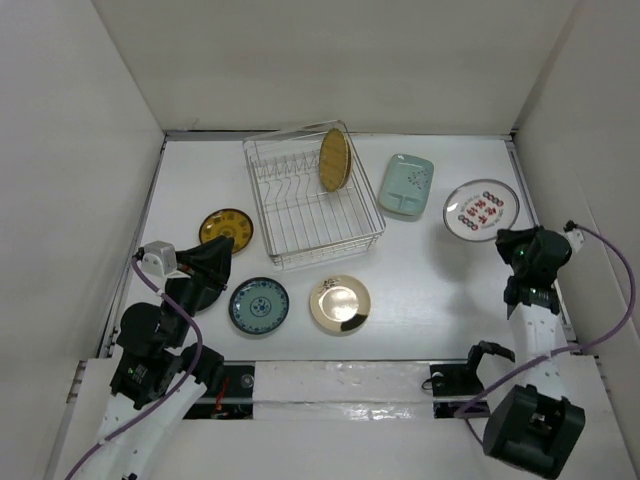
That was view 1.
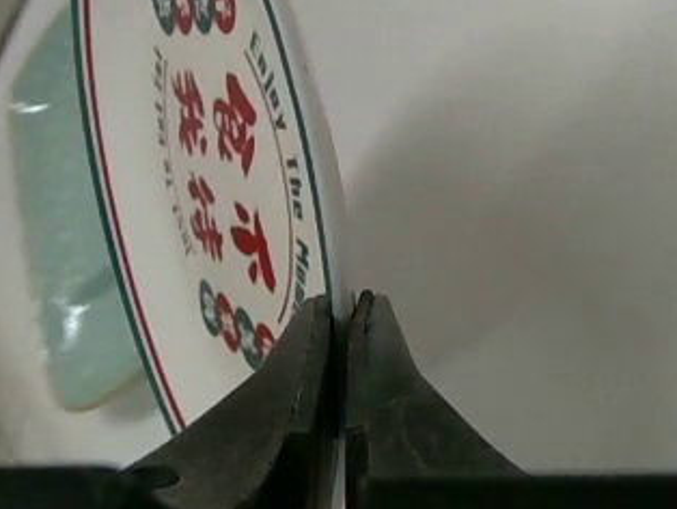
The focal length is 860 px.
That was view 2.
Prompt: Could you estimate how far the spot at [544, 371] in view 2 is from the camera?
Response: 273 millimeters.

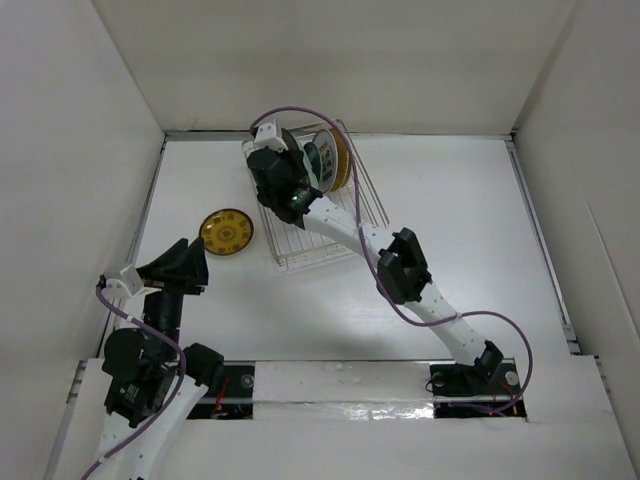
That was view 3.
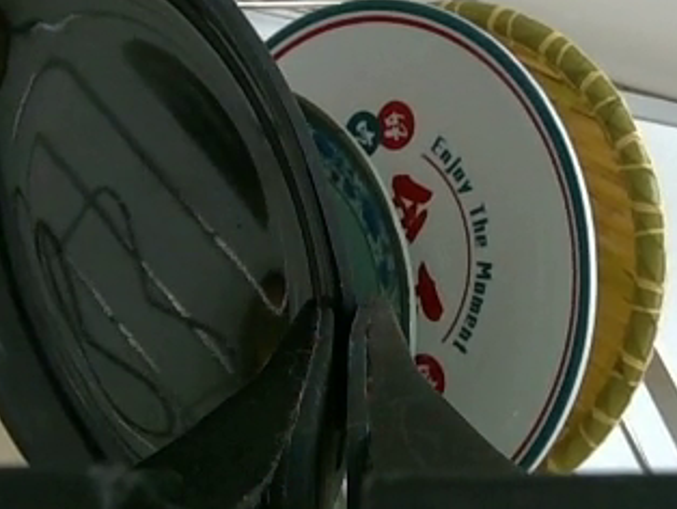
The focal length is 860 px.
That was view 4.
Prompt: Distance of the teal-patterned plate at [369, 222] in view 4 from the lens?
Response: 238 millimeters.

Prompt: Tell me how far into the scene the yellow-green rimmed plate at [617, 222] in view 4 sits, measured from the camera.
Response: 246 millimeters.

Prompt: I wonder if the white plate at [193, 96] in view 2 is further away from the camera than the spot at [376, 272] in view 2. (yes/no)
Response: No.

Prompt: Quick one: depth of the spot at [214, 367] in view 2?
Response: 222 millimeters.

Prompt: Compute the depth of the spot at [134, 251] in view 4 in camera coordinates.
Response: 186 millimeters.

